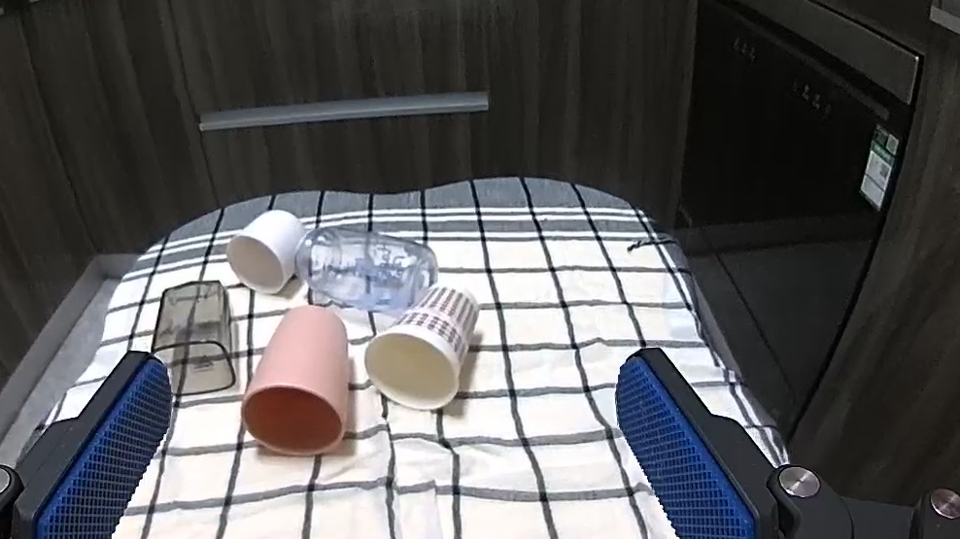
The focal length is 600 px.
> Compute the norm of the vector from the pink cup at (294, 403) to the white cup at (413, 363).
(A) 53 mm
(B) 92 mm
B
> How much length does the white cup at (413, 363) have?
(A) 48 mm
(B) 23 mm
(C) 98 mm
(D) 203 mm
C
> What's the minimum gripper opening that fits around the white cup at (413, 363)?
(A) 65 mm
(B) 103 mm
A
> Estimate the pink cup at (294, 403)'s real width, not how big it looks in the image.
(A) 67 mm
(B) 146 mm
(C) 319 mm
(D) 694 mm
A
